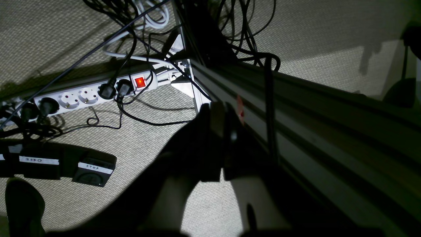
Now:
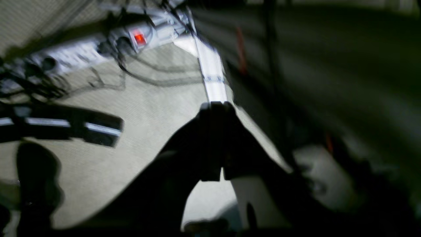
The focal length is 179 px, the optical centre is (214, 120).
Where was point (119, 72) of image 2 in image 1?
[118, 112]
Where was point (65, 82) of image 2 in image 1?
[62, 121]
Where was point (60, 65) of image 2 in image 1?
[59, 104]
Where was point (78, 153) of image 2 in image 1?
[64, 193]
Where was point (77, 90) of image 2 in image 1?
[72, 128]
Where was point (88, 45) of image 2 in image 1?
[89, 85]
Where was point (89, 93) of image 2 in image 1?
[84, 132]
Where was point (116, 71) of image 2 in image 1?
[115, 110]
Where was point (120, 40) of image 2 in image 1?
[121, 83]
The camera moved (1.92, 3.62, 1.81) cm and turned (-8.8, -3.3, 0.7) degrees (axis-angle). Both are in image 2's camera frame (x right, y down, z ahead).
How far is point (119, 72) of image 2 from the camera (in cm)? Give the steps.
Match in image 1: (118, 112)
Lens distortion: small
With the camera's turn undone = (118, 112) rotated by (8.8, 3.3, -0.7) degrees = (129, 86)
Shift in y = 86 − 72 = 14 px
Pixels from centre = 86 − 120 = -34 px
Depth = (focal length × move down − pixels from centre × move ahead) ÷ shift = (179 × 3.62 − (-34) × 1.81) ÷ 14 = (647.98 − (-61.54)) ÷ 14 = 709.52 ÷ 14 = 50.7 cm
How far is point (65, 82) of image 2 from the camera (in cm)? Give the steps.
Match in image 1: (62, 121)
Lens distortion: small
With the camera's turn undone = (62, 121) rotated by (8.8, 3.3, -0.7) degrees = (77, 96)
Shift in y = 96 − 82 = 14 px
Pixels from centre = 96 − 120 = -24 px
Depth = (focal length × move down − pixels from centre × move ahead) ÷ shift = (179 × 3.62 − (-24) × 1.81) ÷ 14 = (647.98 − (-43.44)) ÷ 14 = 691.42 ÷ 14 = 49.4 cm
